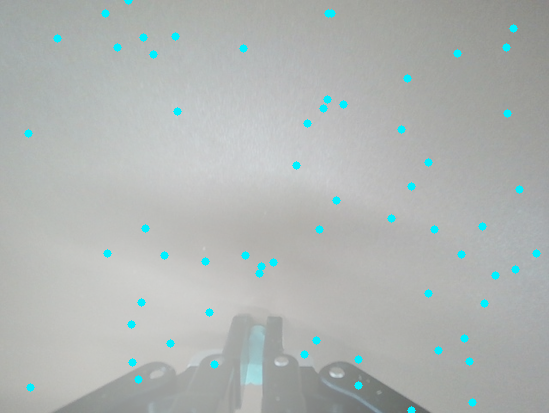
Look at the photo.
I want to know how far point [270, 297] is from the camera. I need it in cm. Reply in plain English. Looks like 16.1 centimetres.
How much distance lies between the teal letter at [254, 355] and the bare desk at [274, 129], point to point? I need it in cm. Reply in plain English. Estimated: 10.3 centimetres.
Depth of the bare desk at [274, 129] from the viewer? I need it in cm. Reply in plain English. I'd say 15.5 centimetres.
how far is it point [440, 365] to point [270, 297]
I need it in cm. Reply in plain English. Close to 9.4 centimetres.
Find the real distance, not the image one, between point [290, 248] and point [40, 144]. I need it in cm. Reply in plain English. Roughly 12.5 centimetres.
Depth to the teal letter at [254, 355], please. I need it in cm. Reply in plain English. Maybe 14.8 centimetres.
